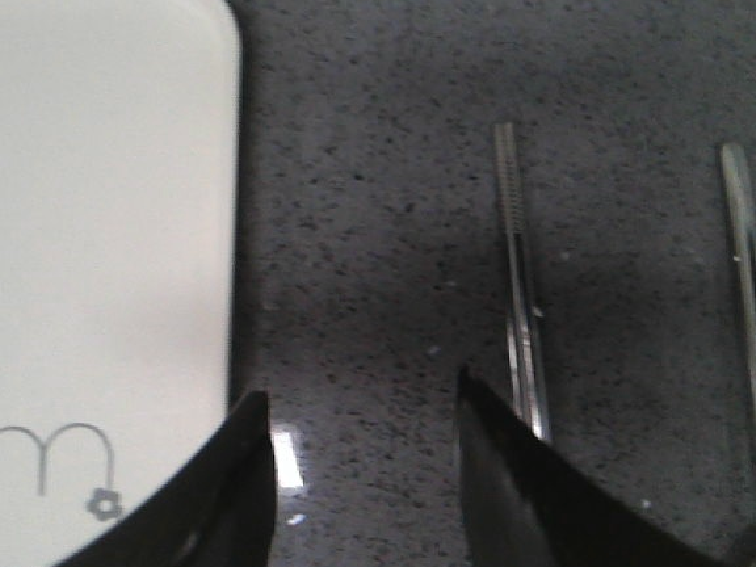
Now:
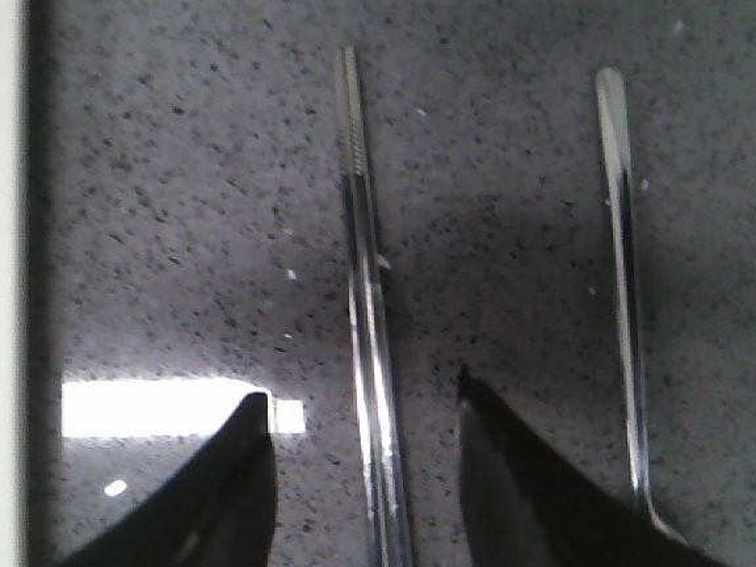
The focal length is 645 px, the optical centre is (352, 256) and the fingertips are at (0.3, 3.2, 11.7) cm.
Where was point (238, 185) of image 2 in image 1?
[408, 242]
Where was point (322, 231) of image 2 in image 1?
[481, 283]
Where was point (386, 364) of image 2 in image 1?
[544, 405]
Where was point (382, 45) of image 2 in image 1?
[535, 121]
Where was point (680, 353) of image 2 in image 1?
out of view
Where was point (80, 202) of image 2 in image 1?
[271, 257]
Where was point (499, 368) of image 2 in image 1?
[641, 408]
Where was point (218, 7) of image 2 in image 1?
[394, 88]
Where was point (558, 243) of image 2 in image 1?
[691, 295]
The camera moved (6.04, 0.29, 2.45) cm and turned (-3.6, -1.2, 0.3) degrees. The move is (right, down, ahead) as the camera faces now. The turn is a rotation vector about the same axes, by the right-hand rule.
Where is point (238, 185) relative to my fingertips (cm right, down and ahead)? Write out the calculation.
Same point in image 1: (408, 242)
Lens distortion: small
With the camera's turn undone = (408, 242) rotated by (3.6, 1.2, -0.3) degrees = (422, 201)
Parallax in x = 422 - 238 = 184 px
Pixels from centre = 422 - 352 = 70 px
Depth = (focal length · move right - pixels from centre · move ahead) / parallax = (645 · 6.04 - 70 · 2.45) / 184 = (3895.8 - 171.5) / 184 = 3724.3 / 184 = 20.2 cm
Right of the camera = (x - centre x) · depth / focal length = (238 - 352) · 20.2 / 645 = -3.6 cm
Down from the camera = (y - centre y) · depth / focal length = (185 - 256) · 20.2 / 645 = -2.2 cm
From the fingertips = (right, down, depth) - fingertips = (-3.6, -2.2, 20.2) - (0.3, 3.2, 11.7) = (-3.9, -5.4, 8.5) cm
Between the fingers? no
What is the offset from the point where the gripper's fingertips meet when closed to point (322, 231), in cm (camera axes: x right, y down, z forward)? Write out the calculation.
Same point in image 1: (481, 283)
Lens distortion: small
With the camera's turn undone = (481, 283) rotated by (3.6, 1.2, -0.3) degrees = (495, 242)
Parallax in x = 495 - 322 = 173 px
Pixels from centre = 495 - 352 = 143 px
Depth = (focal length · move right - pixels from centre · move ahead) / parallax = (645 · 6.04 - 143 · 2.45) / 173 = (3895.8 - 350.35) / 173 = 3545.45 / 173 = 20.5 cm
Right of the camera = (x - centre x) · depth / focal length = (322 - 352) · 20.5 / 645 = -1.0 cm
Down from the camera = (y - centre y) · depth / focal length = (231 - 256) · 20.5 / 645 = -0.8 cm
From the fingertips = (right, down, depth) - fingertips = (-1.0, -0.8, 20.5) - (0.3, 3.2, 11.7) = (-1.3, -4.0, 8.8) cm
Between the fingers? no
